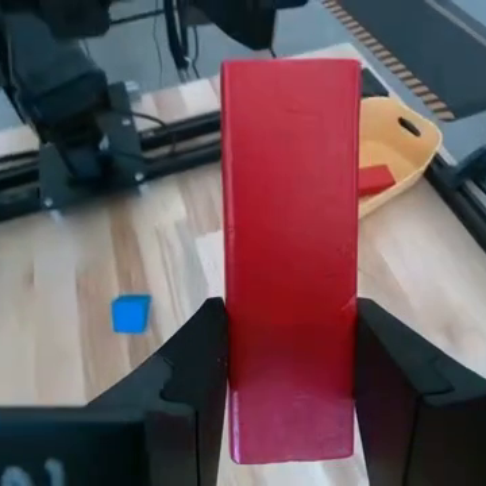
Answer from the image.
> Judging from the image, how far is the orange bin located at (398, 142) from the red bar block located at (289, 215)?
Approximately 46.0 cm
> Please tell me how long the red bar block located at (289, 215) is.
Approximately 9.1 cm
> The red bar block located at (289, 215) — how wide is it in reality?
Approximately 2.9 cm
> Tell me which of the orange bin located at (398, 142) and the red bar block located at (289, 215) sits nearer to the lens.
The red bar block
